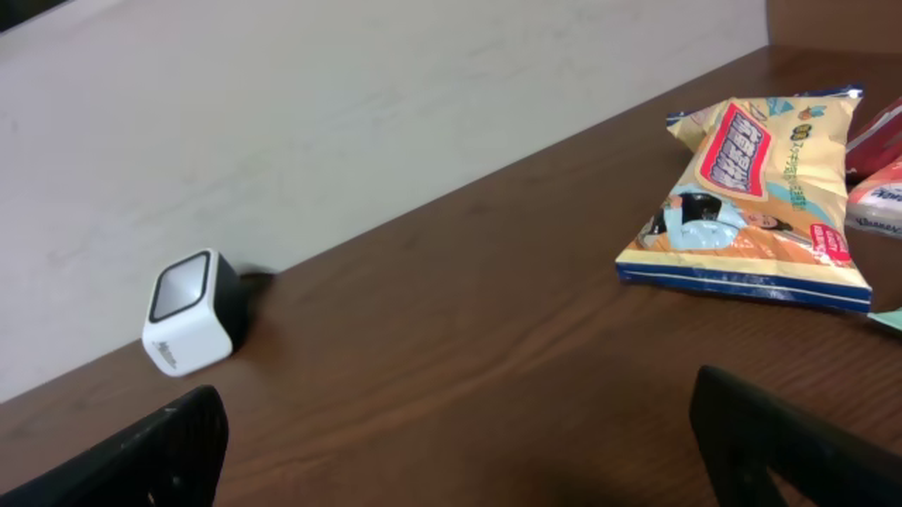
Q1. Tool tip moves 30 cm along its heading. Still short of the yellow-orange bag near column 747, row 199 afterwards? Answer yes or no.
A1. No

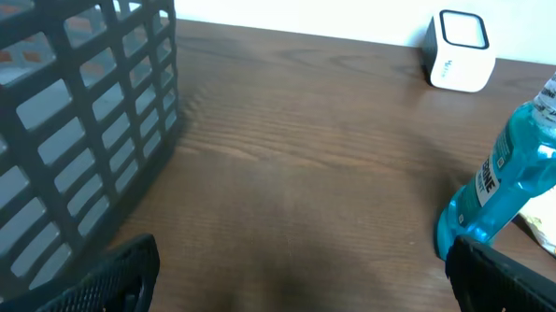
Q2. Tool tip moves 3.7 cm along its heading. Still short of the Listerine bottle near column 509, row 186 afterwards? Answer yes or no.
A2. Yes

